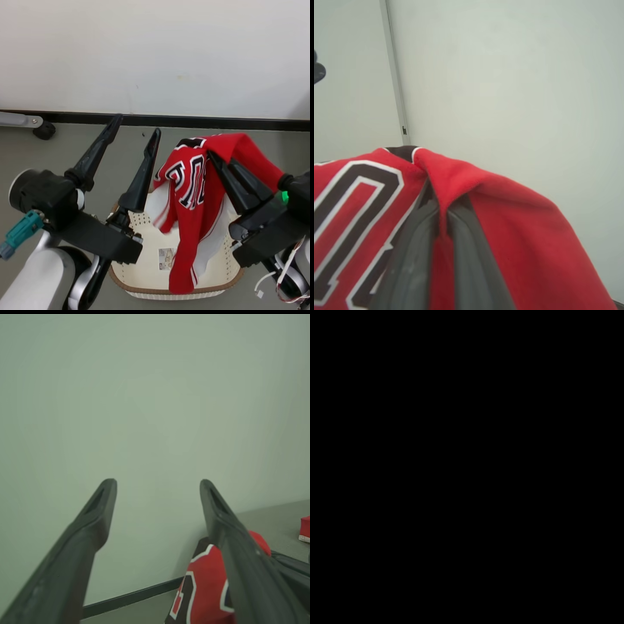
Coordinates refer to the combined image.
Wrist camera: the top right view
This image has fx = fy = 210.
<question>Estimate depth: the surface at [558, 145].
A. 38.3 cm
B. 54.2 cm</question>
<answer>B</answer>
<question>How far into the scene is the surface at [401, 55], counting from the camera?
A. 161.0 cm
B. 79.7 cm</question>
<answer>B</answer>
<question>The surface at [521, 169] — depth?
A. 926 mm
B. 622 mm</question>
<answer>B</answer>
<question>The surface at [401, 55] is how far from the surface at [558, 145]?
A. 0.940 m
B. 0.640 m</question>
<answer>B</answer>
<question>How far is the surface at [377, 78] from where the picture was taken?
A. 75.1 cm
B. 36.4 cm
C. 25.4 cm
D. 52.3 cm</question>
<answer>A</answer>
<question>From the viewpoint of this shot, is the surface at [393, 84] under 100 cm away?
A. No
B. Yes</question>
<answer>B</answer>
